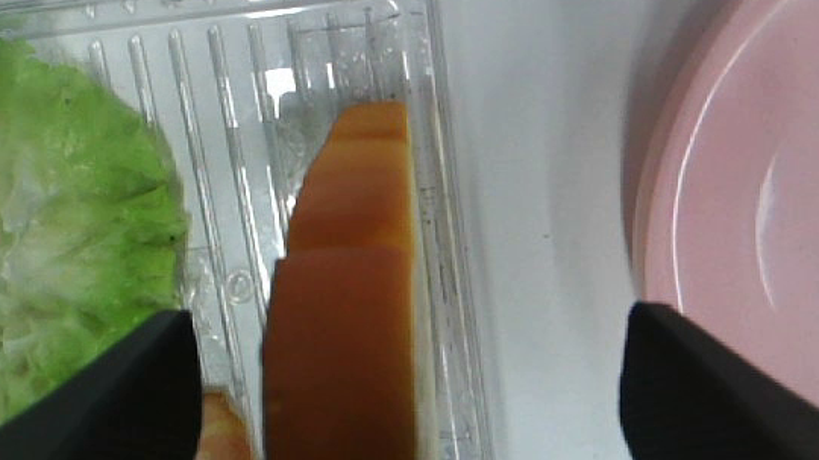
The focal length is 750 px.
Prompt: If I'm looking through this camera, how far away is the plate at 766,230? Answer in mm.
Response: Maybe 221 mm.

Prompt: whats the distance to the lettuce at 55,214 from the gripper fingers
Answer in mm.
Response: About 133 mm.

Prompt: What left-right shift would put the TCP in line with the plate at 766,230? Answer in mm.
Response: Maybe 107 mm to the right.

